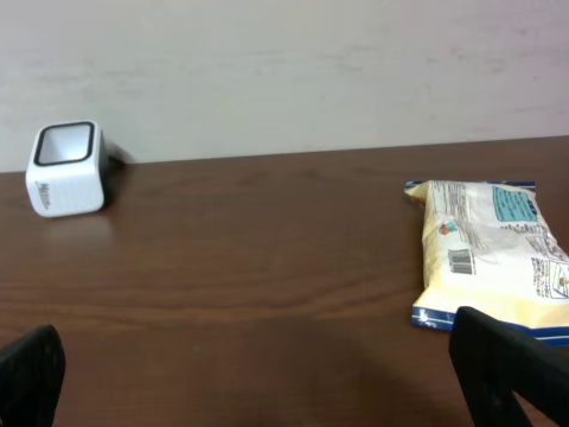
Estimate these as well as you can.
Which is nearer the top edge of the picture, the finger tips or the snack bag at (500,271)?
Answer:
The snack bag at (500,271)
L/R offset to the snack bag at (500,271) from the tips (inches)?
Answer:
Right by 7.7 inches
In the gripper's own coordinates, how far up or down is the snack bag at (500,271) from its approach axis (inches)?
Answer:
Down by 3.7 inches
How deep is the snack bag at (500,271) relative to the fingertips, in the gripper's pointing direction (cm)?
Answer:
17.9 centimeters
